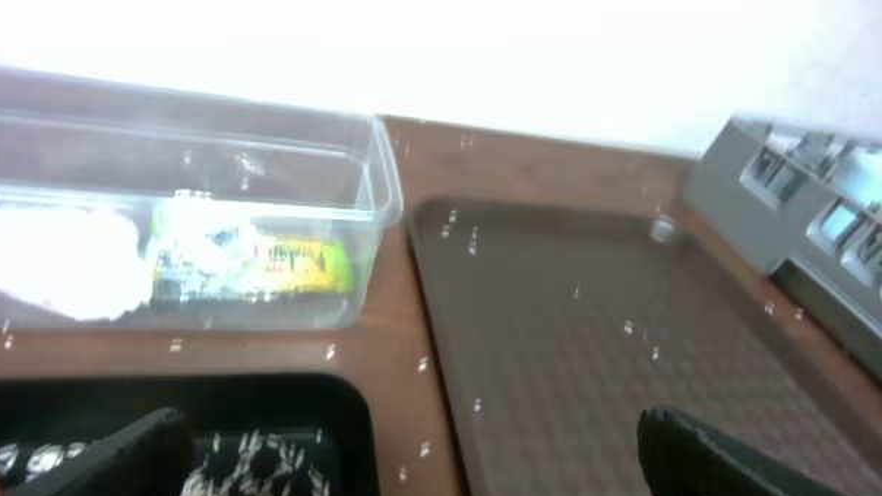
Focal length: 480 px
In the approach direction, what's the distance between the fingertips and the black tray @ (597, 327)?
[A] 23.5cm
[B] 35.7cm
[A] 23.5cm
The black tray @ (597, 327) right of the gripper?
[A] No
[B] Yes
[B] Yes
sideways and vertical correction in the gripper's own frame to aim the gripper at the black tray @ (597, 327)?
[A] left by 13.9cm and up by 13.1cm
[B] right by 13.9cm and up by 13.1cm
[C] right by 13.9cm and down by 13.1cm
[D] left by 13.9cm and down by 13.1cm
[C] right by 13.9cm and down by 13.1cm
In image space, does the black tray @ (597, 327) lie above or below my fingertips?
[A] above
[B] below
[A] above
